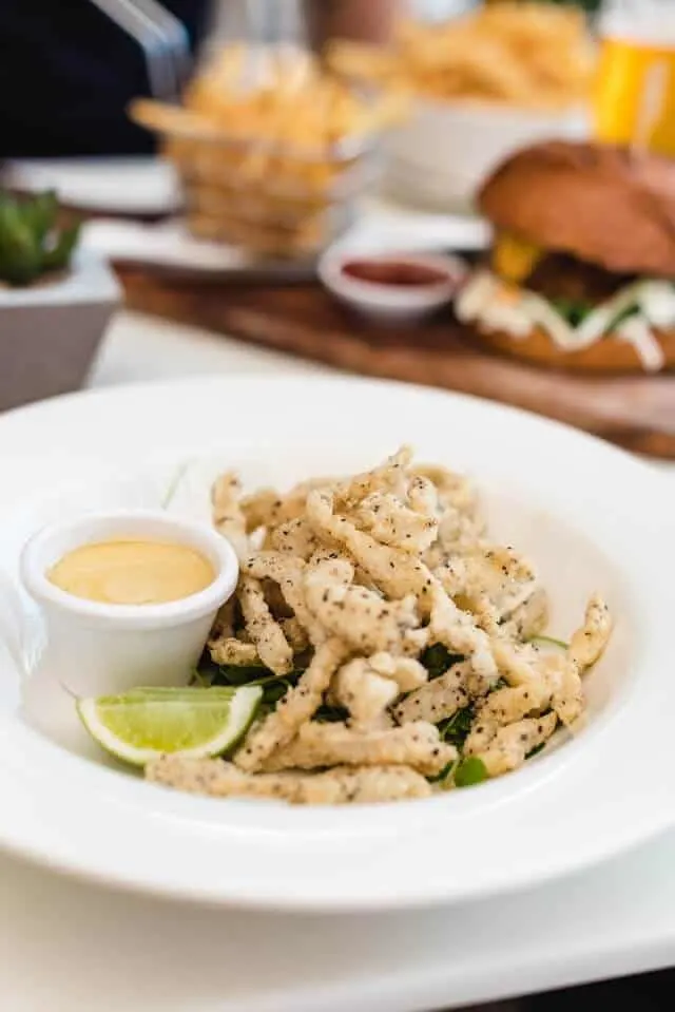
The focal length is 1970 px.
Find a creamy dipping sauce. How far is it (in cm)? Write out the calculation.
Pixel: (133, 572)
Opposite edges: (46, 574), (215, 572)
Apparent size = sqrt((215 - 46)^2 + (574 - 572)^2) = 169 px
Physical size: about 5.6 cm
Depth = focal length * physical size / apparent size = 1970 * 5.6 / 169 = 65.3 cm
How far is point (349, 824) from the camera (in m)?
0.534
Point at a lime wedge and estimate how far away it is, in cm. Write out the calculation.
Pixel: (169, 721)
Opposite edges: (87, 727), (253, 714)
Apparent size = sqrt((253 - 87)^2 + (727 - 714)^2) = 167 px
Physical size: about 5.1 cm
Depth = focal length * physical size / apparent size = 1970 * 5.1 / 167 = 60.2 cm
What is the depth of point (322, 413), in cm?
79.0
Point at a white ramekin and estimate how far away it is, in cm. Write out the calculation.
Pixel: (124, 629)
Opposite edges: (46, 627), (236, 578)
Apparent size = sqrt((236 - 46)^2 + (627 - 578)^2) = 196 px
Physical size: about 6.3 cm
Depth = focal length * physical size / apparent size = 1970 * 6.3 / 196 = 63.3 cm
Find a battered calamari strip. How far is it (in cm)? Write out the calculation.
Pixel: (291, 783)
Opposite edges: (146, 775), (430, 789)
Apparent size = sqrt((430 - 146)^2 + (789 - 775)^2) = 284 px
Physical size: about 8.2 cm
Depth = focal length * physical size / apparent size = 1970 * 8.2 / 284 = 56.9 cm
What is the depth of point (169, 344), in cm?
101.6
